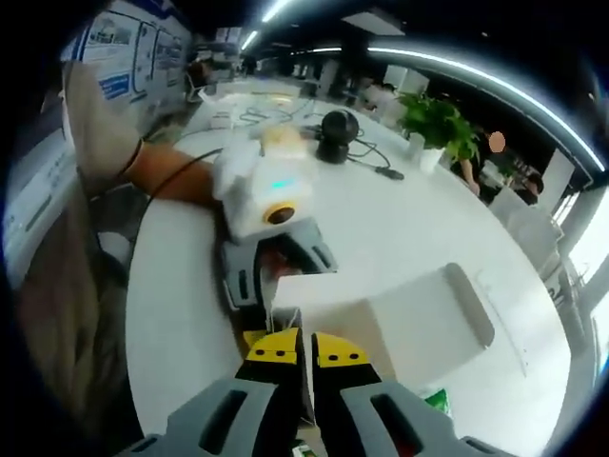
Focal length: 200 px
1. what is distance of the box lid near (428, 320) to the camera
0.124 m
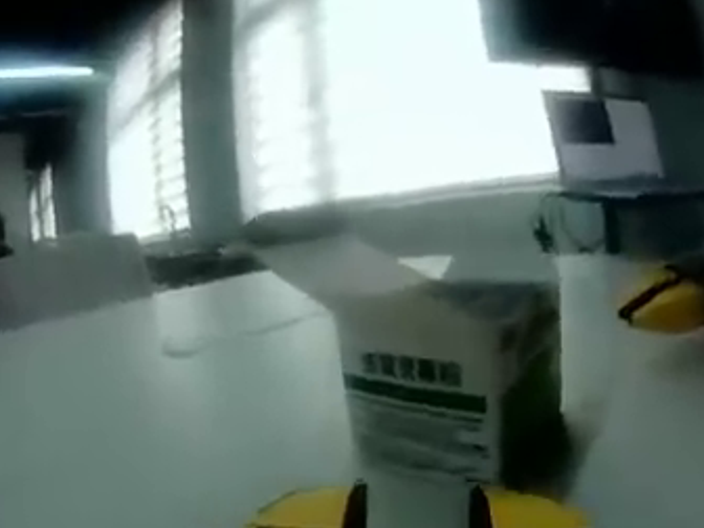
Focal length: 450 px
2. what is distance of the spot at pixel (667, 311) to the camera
0.243 m
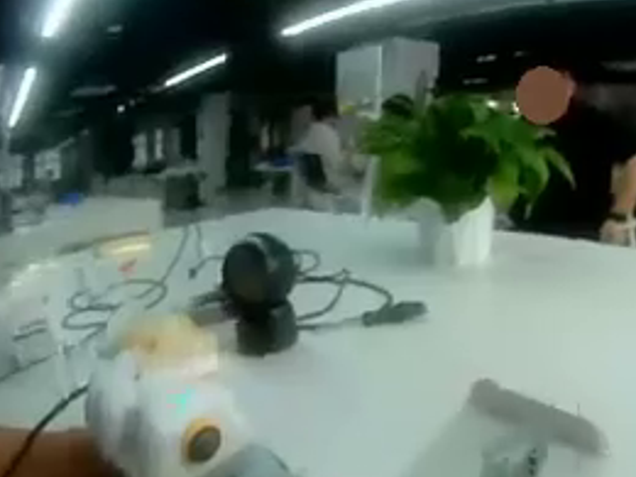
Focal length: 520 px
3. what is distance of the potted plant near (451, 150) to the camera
0.824 m
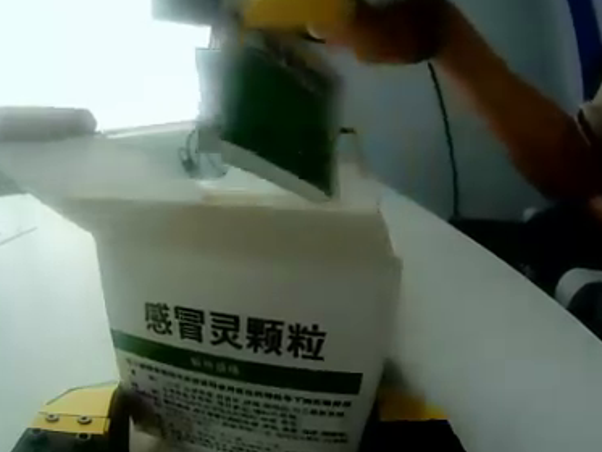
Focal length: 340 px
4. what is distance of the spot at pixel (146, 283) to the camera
0.075 m
